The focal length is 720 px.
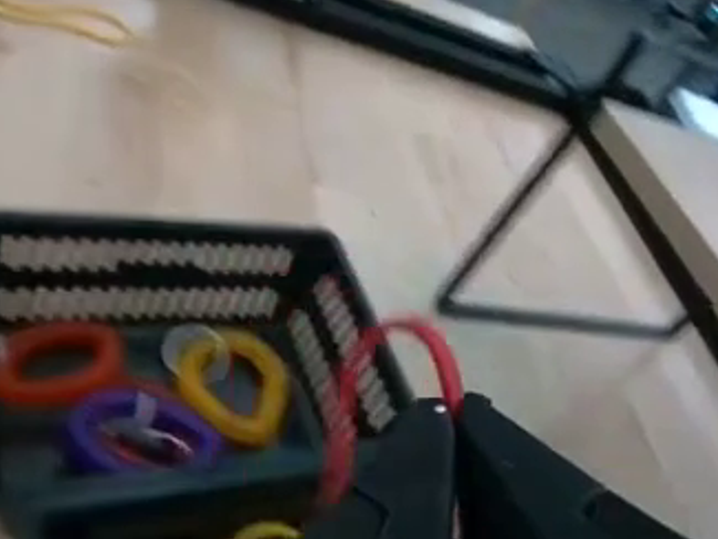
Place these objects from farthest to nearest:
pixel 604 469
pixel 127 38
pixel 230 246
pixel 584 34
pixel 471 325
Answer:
1. pixel 584 34
2. pixel 127 38
3. pixel 471 325
4. pixel 604 469
5. pixel 230 246

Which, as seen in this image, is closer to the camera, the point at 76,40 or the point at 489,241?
the point at 489,241

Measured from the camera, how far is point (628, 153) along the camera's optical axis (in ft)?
0.99

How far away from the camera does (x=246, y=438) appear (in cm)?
28.5

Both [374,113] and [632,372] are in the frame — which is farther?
[374,113]

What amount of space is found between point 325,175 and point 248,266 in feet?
0.51

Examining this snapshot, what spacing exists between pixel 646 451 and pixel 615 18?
434.0 cm

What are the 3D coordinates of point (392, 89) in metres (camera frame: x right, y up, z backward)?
(0.027, 0.144, -0.580)

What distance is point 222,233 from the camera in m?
0.30

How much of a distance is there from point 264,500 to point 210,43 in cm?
36.8

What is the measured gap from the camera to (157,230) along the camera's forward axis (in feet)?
0.93

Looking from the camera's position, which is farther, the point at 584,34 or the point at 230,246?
the point at 584,34

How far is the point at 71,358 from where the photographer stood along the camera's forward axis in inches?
11.13

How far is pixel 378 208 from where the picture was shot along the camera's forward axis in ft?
1.49

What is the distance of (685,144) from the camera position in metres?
0.33

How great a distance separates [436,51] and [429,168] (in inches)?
6.59

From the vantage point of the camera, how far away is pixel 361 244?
42.3cm

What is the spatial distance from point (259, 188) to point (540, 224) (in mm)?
222

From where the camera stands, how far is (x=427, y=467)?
0.08 meters

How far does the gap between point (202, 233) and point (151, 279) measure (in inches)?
1.13

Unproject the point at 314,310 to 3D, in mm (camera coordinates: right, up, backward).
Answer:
(-20, -19, -326)

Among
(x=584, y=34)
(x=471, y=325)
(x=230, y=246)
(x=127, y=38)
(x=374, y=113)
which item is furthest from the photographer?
(x=584, y=34)

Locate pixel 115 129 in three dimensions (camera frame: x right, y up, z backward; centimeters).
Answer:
(-13.3, 7.7, -39.9)
